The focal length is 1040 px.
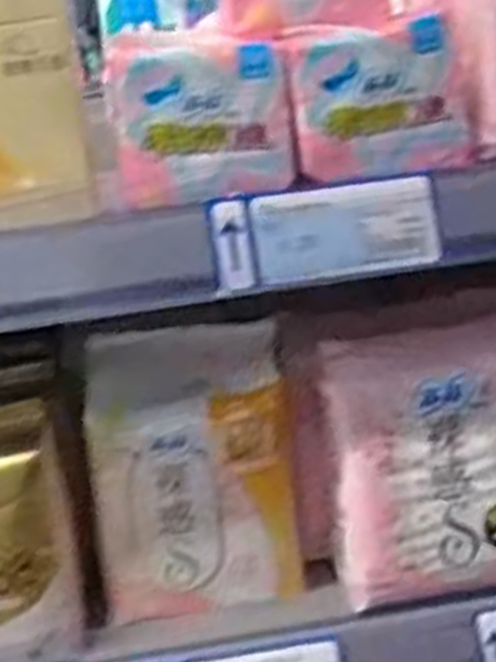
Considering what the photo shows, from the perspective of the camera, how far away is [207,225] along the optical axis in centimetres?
42.7

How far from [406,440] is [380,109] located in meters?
0.151

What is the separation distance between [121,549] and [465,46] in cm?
27.2

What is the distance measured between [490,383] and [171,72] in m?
0.206

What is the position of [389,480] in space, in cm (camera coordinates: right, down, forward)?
(6.3, 6.7, 48.4)

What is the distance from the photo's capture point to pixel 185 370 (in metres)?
0.502

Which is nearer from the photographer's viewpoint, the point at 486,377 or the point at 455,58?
the point at 455,58

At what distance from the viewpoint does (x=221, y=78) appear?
16.49 inches

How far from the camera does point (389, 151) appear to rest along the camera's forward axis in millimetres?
438

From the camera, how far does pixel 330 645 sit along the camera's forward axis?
1.596 feet

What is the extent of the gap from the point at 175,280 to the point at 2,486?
0.379ft

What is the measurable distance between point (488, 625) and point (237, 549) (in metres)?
0.117

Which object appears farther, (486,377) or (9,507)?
(486,377)

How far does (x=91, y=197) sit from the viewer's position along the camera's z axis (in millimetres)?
422

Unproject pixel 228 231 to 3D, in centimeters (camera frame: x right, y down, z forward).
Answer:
(-0.8, -4.1, 42.8)

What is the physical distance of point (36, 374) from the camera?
1.746 feet

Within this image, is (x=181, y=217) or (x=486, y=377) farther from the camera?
(x=486, y=377)

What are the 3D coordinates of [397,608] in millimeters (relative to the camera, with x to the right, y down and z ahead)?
(67, 125, 494)

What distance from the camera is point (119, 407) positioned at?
0.484 m

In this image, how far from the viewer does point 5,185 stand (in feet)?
1.371

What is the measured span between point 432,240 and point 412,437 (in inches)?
3.81
